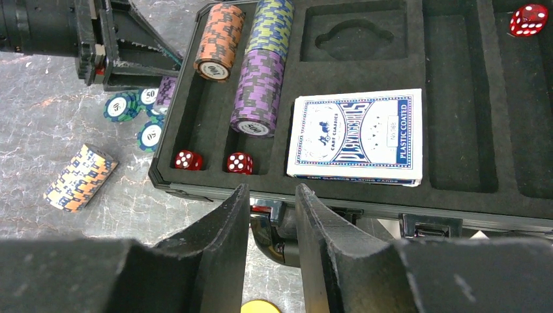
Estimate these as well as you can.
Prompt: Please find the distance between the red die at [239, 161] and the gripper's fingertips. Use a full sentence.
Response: The red die at [239, 161] is located 9.1 cm from the end effector's fingertips.

